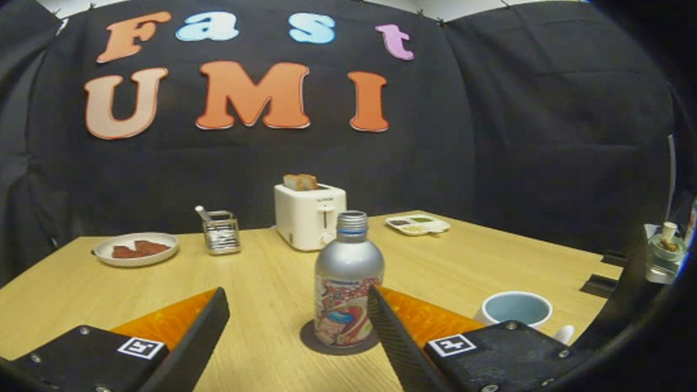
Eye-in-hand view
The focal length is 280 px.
What's the distance from my viewpoint to the spot at pixel x=116, y=364? Give it in cm. Answer: 5 cm
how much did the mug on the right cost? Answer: i can't tell its price from a photo.
which one closer to camera, the desk located at x=266, y=379 or the spot at pixel x=154, y=130? Answer: the desk located at x=266, y=379
What distance separates the spot at pixel x=116, y=364 from the desk located at x=266, y=379? Give it in cm. Answer: 20 cm
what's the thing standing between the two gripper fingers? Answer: a silver bottle with a colorful label
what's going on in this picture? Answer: a gripper is reaching over a wooden table with several food and kitchen items on it, in front of a black curtain with colorful letters.
